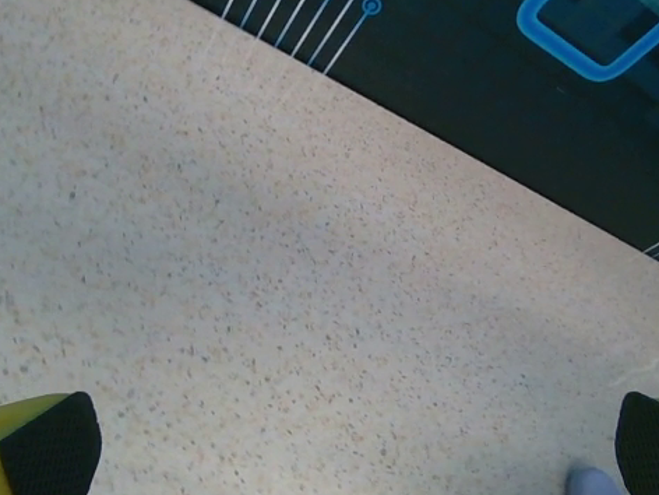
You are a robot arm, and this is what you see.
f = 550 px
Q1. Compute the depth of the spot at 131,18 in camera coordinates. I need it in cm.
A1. 44.2 cm

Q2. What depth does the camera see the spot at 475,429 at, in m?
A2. 0.412 m

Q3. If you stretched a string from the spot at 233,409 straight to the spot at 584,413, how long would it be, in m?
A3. 0.335 m

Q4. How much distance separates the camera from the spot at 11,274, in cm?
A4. 30.0 cm

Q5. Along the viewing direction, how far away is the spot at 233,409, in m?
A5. 0.326 m

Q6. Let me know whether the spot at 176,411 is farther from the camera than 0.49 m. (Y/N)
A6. N

